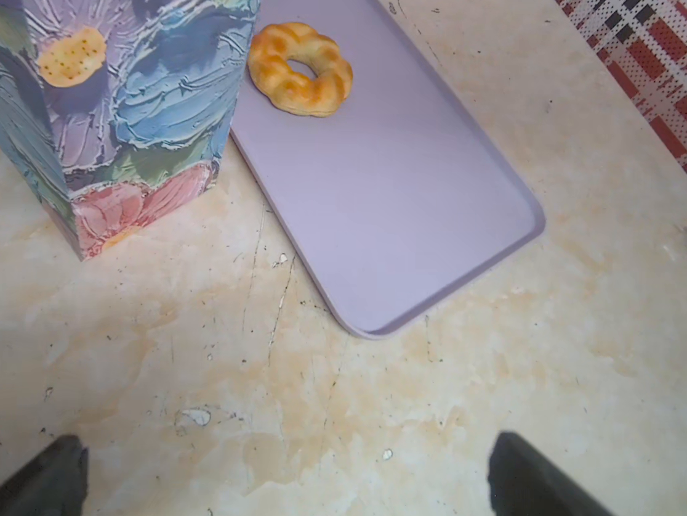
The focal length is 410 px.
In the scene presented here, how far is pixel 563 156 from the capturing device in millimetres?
529

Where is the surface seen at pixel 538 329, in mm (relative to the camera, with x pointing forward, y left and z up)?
(391, -164, -55)

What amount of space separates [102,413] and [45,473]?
17.0 cm

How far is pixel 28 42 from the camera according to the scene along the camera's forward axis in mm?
121

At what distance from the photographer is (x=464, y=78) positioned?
52.0cm

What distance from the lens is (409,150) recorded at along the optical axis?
1.367 ft

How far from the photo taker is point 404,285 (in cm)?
34.8

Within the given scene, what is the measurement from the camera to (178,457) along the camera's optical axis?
0.234 meters

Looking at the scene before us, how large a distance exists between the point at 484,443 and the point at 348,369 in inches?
4.31

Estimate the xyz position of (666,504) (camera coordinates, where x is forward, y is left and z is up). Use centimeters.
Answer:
(36.8, -24.1, -17.3)

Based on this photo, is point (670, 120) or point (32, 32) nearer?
point (32, 32)

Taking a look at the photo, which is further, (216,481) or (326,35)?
(326,35)

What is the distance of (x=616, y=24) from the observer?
730 mm

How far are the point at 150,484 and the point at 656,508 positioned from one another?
14.51 inches

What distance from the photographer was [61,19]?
0.123 m

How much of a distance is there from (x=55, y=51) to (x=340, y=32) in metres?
0.379

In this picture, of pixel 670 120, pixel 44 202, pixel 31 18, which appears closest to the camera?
pixel 31 18

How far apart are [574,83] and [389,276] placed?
0.471 meters

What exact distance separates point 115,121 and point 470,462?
0.300m

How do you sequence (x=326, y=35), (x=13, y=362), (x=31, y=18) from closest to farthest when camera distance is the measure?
(x=31, y=18), (x=13, y=362), (x=326, y=35)

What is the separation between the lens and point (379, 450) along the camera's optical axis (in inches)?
11.29

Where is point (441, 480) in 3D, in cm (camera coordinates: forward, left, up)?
(29.7, -6.1, -13.5)

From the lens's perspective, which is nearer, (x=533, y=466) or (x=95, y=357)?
(x=533, y=466)
